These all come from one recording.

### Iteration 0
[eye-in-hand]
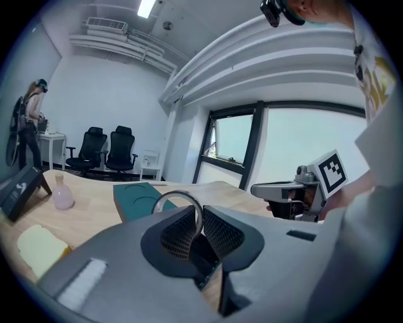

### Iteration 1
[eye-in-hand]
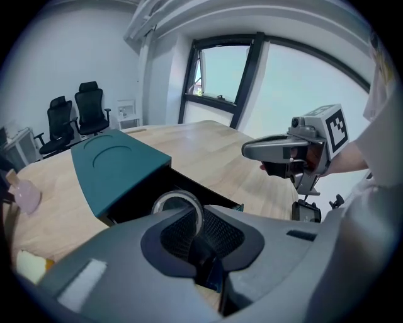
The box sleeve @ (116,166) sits 0.13 m from the camera.
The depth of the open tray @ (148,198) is 0.16 m.
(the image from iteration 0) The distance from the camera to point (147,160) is 1.86 m.
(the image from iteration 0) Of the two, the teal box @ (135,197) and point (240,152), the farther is point (240,152).
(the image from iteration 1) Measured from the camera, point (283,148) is 0.12 m away.
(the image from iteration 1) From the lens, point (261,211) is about 0.19 m away.
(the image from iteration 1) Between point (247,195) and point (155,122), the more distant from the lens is point (155,122).
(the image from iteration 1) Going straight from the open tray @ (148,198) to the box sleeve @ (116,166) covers 0.08 m.
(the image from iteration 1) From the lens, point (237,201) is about 0.21 m away.
